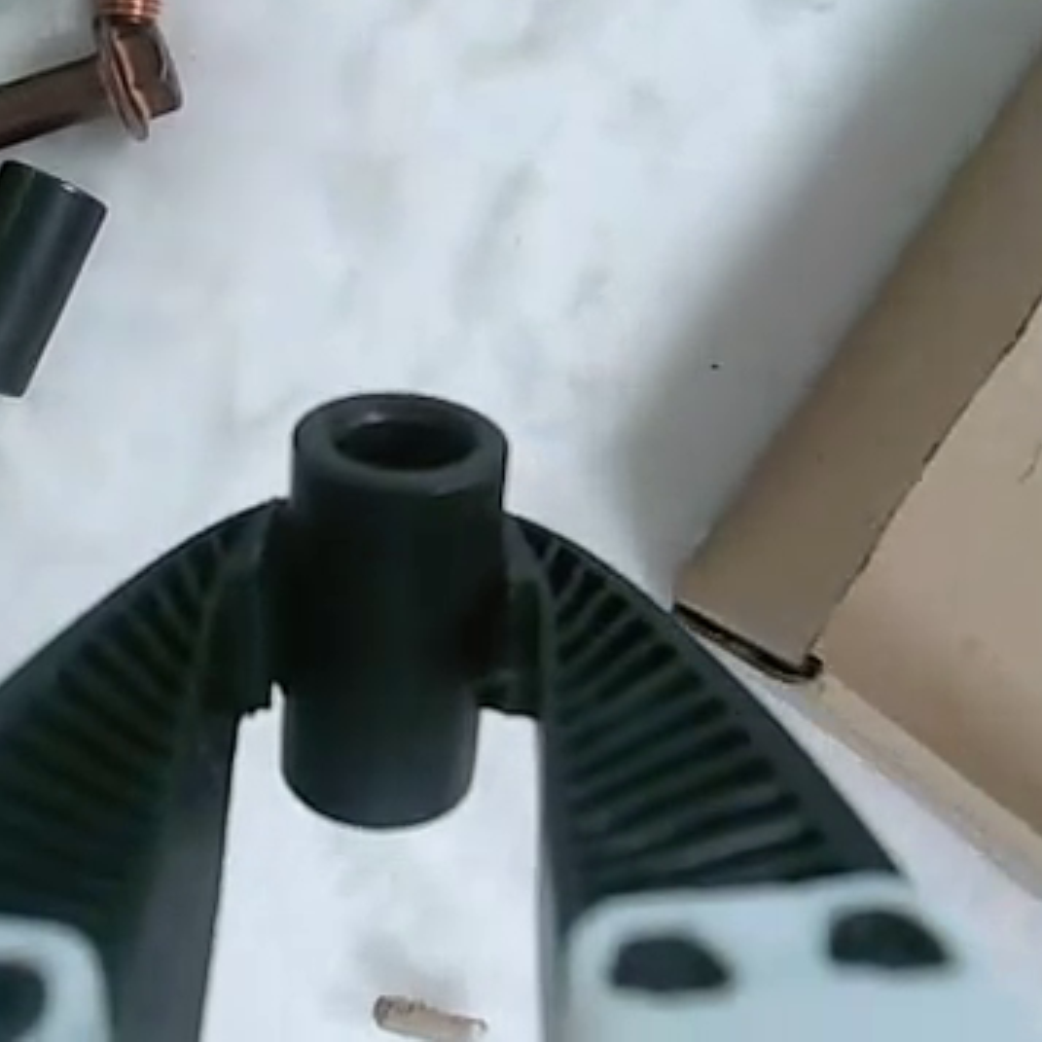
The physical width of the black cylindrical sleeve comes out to 0.02 m.
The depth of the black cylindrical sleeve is 0.12 m.
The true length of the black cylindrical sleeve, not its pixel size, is 0.04 m.
